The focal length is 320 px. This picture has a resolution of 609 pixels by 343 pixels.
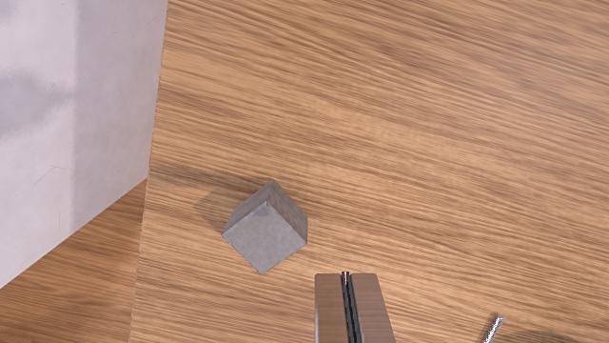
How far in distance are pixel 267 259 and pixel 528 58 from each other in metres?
0.18

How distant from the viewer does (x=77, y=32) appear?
450 mm

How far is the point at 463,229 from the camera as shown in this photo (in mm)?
212

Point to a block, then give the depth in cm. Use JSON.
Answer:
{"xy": [266, 228], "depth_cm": 17.5}

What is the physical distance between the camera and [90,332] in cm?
120.3

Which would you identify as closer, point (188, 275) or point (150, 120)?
point (188, 275)

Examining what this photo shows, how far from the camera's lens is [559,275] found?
0.22m

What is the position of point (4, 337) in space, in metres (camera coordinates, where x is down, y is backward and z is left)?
(0.622, -1.194, 1.125)

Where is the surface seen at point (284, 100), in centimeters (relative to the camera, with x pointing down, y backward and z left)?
(-4.1, -18.5, 1.1)

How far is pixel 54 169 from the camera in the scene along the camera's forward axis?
479 mm

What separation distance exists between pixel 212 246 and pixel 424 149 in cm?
15.4

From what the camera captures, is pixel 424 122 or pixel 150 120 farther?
pixel 150 120

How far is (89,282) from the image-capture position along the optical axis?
112.2cm

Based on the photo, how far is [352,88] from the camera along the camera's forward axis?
0.596 ft

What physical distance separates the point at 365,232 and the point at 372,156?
54 millimetres

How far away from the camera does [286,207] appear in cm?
18.9

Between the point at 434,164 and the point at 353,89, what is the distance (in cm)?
6.9

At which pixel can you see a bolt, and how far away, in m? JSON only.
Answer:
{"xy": [494, 329], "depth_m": 0.234}

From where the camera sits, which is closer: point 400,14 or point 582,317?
point 400,14
